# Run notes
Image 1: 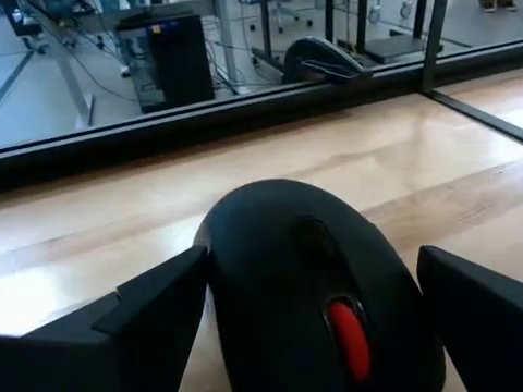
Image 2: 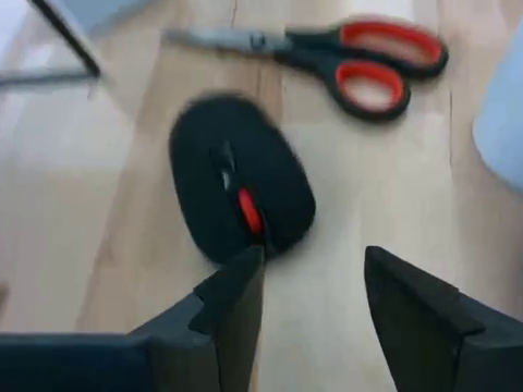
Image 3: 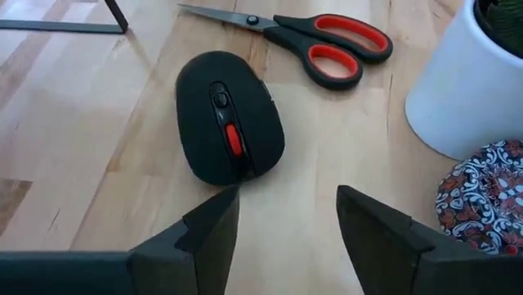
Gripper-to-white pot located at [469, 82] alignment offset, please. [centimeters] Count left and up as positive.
(-9.2, +4.3)

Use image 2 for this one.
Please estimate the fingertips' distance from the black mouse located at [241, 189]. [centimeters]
6.0

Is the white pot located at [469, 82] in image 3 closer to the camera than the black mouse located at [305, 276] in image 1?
No

